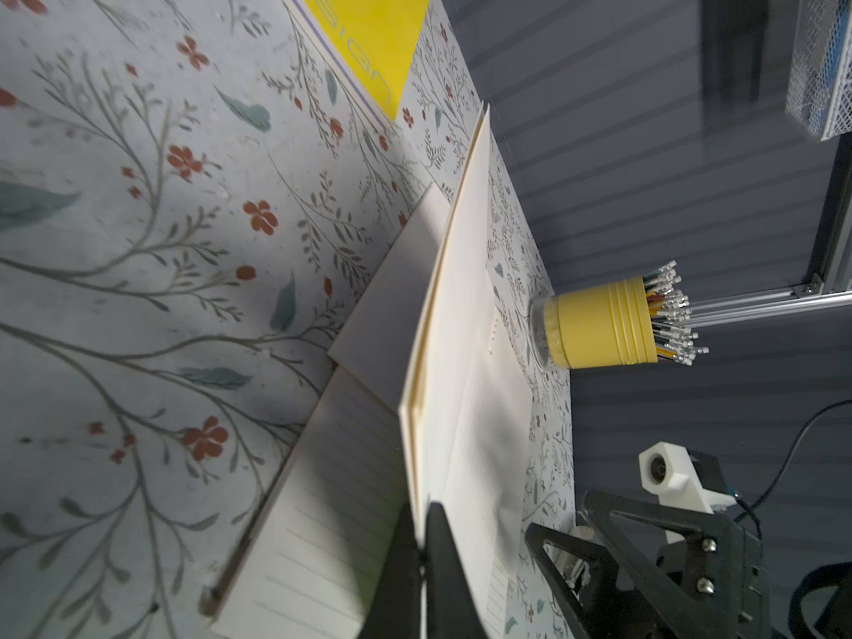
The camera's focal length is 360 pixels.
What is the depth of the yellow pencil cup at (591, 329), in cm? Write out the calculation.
True size: about 10.4 cm
Edges: (584, 290), (598, 366)
Apparent size = sqrt((598 - 584)^2 + (366 - 290)^2) = 77 px
Depth = focal length * true size / apparent size = 360 * 10.4 / 77 = 48.6 cm
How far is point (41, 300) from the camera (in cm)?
10.4
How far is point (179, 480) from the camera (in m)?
0.126
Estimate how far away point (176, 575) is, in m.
0.121
